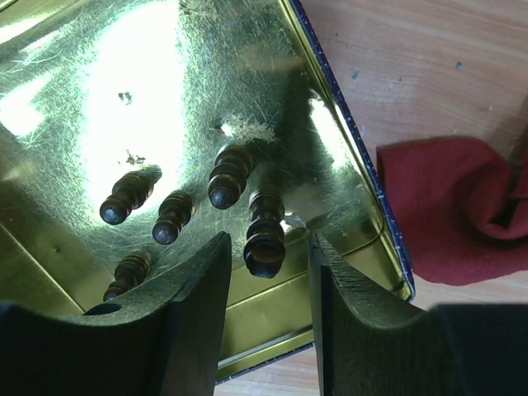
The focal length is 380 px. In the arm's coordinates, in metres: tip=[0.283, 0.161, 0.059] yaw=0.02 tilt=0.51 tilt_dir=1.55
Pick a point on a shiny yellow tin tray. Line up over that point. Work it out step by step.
Shiny yellow tin tray: at (91, 82)
Spot straight below the gripper: (269, 241)
Offset right in the image: about -0.076 m
Offset up in the image: about 0.059 m
Image right, in the arm's axes = (cos(yaw), sin(yaw)) = (cos(0.02), sin(0.02)) = (1.000, 0.020)
Image up, in the arm's axes = (-sin(yaw), cos(yaw)) = (-0.020, 1.000)
Move = offset right * image right + offset up * image up = -0.076 * (1.000, 0.020) + 0.059 * (-0.020, 1.000) = (-0.077, 0.057) m
Target = tip + move = (0.283, 0.161) + (-0.077, 0.057) = (0.206, 0.218) m
Distance to move = sqrt((-0.077)^2 + 0.057^2) = 0.096 m
Already lined up (within 0.02 m)? 0.096 >= 0.02, so no
